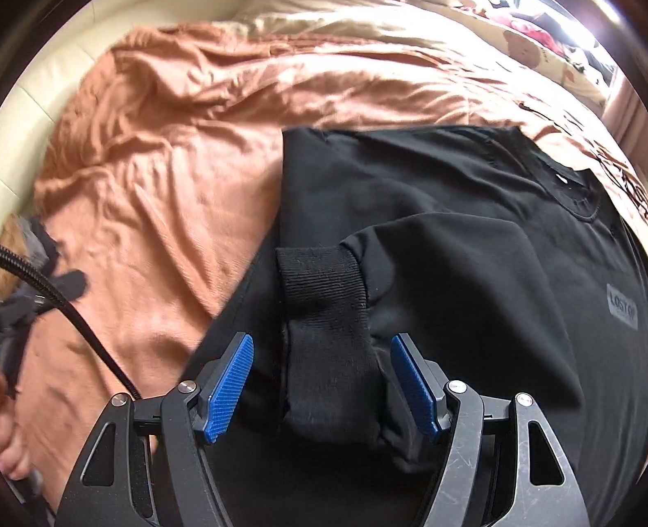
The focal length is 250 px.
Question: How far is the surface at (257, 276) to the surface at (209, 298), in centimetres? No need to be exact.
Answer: 5

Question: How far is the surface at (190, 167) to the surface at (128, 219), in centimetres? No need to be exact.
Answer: 11

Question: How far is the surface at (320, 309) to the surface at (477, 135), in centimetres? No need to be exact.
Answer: 29

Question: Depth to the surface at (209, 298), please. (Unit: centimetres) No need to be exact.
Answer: 19

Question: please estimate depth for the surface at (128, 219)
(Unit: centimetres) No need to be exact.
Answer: 26

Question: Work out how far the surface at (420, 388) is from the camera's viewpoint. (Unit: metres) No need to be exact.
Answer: 0.08

